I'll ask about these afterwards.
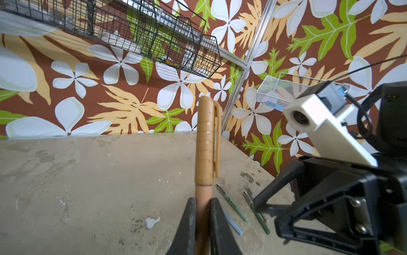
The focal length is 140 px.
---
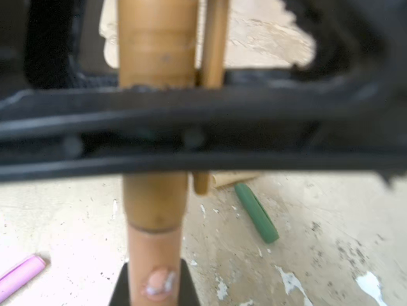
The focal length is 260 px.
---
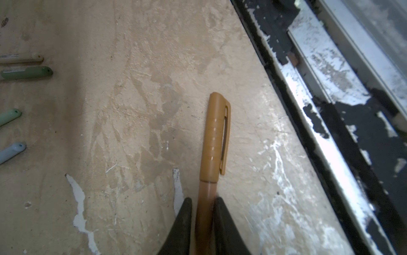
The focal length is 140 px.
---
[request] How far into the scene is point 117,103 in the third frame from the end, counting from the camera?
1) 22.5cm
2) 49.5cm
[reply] 2
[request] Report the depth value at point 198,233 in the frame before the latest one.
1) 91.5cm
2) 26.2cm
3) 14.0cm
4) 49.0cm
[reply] 2
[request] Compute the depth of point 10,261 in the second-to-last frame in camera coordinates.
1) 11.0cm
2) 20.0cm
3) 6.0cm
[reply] 2
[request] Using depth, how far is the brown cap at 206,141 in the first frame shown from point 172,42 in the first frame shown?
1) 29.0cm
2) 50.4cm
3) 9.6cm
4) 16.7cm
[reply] 2
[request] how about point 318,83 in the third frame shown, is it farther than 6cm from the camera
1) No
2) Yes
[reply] 2
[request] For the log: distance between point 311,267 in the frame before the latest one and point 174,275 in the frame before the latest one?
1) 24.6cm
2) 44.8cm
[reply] 1
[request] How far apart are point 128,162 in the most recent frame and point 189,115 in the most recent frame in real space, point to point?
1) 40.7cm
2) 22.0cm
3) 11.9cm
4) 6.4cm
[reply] 4
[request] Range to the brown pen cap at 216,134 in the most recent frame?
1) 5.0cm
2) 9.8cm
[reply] 2
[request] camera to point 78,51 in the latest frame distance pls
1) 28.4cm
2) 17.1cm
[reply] 2
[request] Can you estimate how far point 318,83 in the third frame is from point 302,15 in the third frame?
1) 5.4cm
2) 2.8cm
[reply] 1
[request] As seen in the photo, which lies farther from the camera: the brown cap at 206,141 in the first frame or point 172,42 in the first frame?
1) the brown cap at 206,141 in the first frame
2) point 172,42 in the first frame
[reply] 2
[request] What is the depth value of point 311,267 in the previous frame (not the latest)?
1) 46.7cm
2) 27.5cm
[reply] 2
